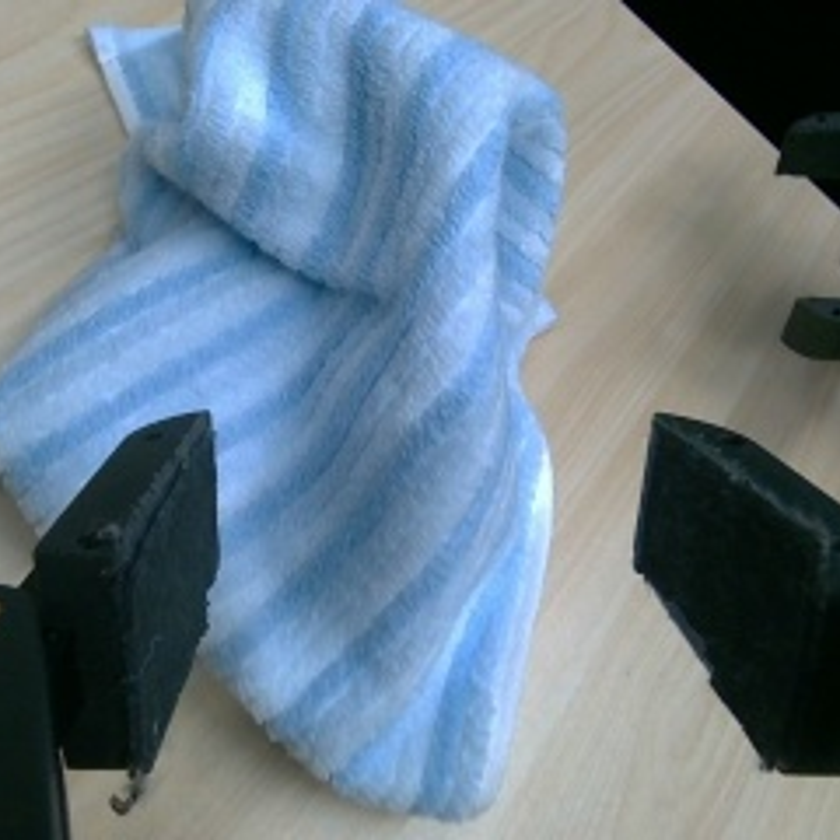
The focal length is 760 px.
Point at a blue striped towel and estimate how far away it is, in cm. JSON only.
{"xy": [309, 299], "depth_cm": 17.9}
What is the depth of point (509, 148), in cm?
19.3
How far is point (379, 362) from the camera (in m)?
0.153
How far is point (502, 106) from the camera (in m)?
0.147
